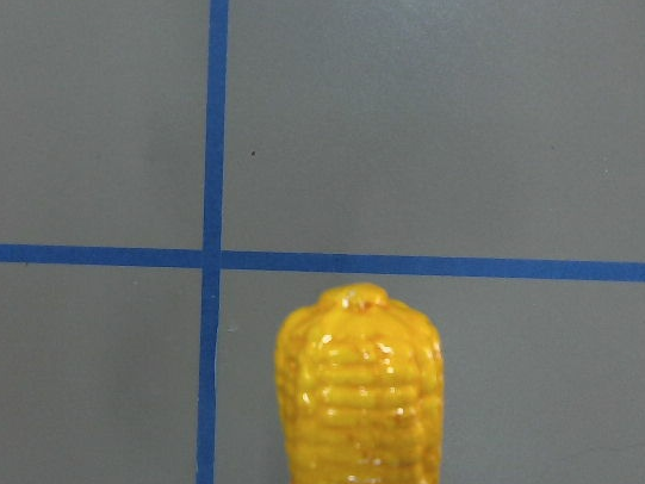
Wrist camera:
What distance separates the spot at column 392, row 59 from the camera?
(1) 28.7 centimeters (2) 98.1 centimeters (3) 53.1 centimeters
(1) 28.7 centimeters
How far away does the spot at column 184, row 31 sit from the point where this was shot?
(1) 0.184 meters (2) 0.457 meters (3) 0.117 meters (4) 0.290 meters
(4) 0.290 meters
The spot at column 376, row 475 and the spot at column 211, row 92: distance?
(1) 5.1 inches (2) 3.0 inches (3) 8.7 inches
(3) 8.7 inches
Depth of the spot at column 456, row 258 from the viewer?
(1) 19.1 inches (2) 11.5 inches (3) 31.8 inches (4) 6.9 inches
(2) 11.5 inches
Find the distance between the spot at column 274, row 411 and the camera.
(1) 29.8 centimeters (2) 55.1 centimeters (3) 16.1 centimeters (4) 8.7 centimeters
(1) 29.8 centimeters
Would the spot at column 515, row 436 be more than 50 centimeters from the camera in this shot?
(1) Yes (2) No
(2) No
